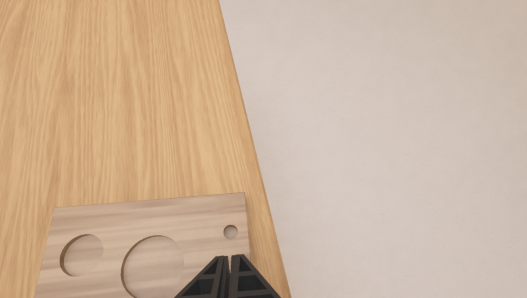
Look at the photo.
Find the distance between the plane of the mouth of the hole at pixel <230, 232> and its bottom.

0.6 cm

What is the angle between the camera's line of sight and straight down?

28°

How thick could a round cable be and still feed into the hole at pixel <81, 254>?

2.0 cm

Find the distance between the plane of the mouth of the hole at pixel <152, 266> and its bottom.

0.4 cm

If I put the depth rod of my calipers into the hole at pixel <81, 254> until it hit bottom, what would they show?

0.4 cm

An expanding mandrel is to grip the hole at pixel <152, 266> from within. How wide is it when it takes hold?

3.0 cm

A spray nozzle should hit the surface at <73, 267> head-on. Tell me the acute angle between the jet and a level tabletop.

90°

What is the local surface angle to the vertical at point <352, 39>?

90°

